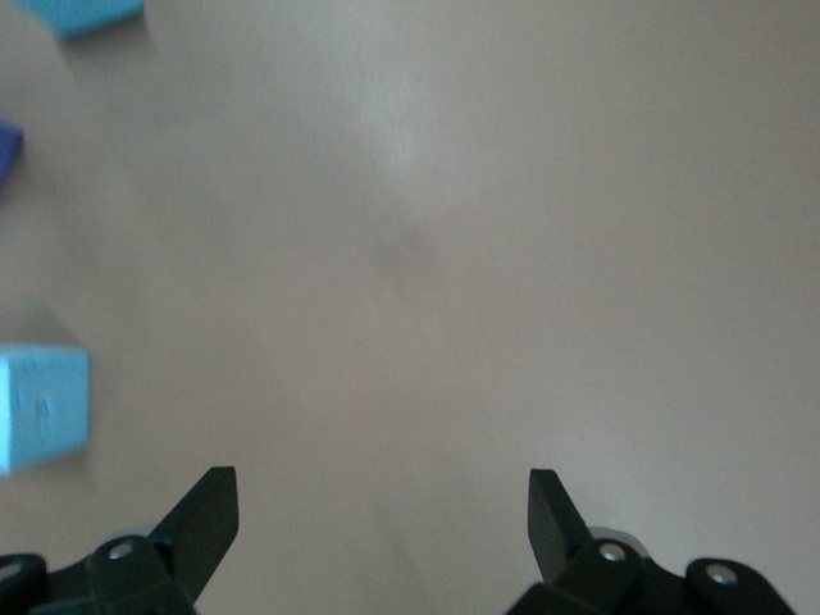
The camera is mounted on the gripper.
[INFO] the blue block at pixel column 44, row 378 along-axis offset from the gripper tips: 136 millimeters.
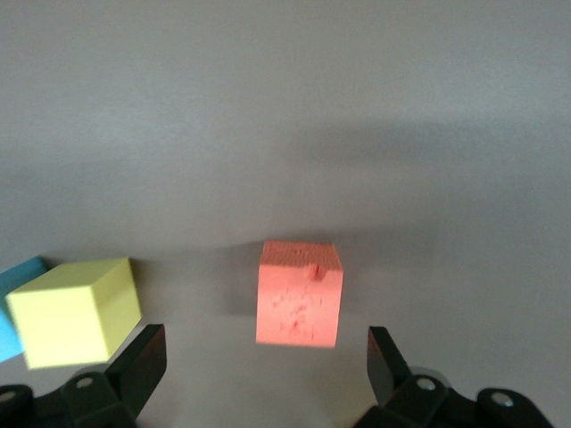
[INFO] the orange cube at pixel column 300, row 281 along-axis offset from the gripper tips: 86 millimeters.
